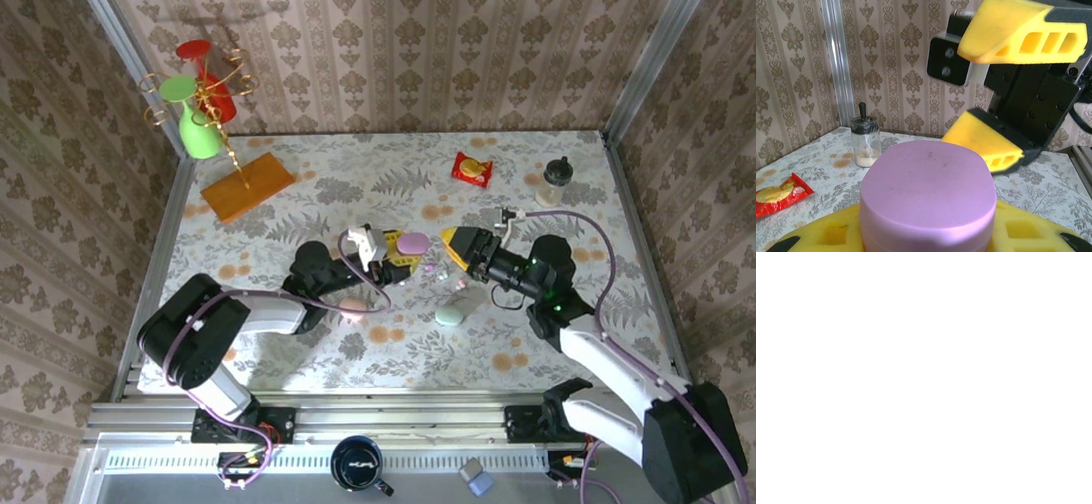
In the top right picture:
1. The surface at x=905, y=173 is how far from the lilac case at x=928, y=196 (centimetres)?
1.2
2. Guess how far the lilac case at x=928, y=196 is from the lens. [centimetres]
5.5
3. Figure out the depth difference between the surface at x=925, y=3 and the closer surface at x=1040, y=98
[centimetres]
44.8
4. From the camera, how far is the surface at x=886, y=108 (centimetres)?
76.4
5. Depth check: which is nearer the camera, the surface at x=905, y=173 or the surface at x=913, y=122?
surface at x=905, y=173
